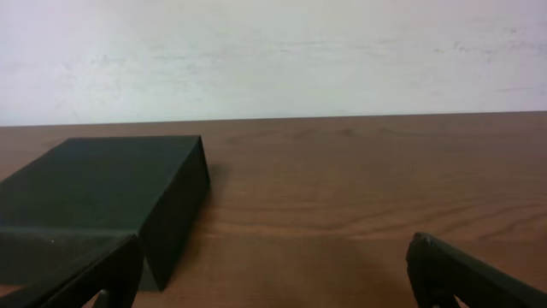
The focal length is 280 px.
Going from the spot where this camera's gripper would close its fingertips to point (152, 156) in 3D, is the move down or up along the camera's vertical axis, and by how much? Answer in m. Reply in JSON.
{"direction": "up", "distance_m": 0.030}

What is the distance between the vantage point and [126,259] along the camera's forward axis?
3.38 inches

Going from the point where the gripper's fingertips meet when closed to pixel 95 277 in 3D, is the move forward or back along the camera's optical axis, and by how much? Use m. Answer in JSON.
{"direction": "back", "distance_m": 0.024}

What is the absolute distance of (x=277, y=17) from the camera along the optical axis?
1.734 ft

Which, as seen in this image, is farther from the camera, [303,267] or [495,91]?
[495,91]

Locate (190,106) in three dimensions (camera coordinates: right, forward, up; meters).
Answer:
(-0.186, 0.636, 0.106)

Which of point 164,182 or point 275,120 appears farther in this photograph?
point 275,120

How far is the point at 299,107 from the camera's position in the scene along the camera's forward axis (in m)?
0.614

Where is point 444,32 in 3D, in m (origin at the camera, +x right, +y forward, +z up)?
(0.325, 0.517, 0.226)

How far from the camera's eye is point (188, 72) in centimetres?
59.6

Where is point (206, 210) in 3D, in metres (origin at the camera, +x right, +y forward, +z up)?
(-0.086, 0.367, -0.077)

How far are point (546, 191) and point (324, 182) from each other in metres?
0.287

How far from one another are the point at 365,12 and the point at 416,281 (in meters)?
0.535

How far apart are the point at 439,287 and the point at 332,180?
12.98 inches

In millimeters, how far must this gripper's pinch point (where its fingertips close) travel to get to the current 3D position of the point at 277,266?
211

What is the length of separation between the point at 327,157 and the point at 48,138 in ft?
1.968

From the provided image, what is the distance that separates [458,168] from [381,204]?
0.510 ft

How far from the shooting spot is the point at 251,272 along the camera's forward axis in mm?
283

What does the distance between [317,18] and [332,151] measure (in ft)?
0.837

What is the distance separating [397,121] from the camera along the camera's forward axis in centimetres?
57.1

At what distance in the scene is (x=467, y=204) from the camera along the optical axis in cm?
34.7

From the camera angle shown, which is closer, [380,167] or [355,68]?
[380,167]

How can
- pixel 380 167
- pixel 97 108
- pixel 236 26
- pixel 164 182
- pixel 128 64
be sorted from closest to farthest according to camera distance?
pixel 164 182 → pixel 380 167 → pixel 236 26 → pixel 128 64 → pixel 97 108

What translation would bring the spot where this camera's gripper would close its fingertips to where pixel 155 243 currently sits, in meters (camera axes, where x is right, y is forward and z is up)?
(-0.104, 0.154, -0.047)

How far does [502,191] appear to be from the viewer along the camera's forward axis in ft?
1.202

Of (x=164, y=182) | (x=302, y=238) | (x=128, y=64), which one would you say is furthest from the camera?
(x=128, y=64)

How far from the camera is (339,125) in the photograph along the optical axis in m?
0.570
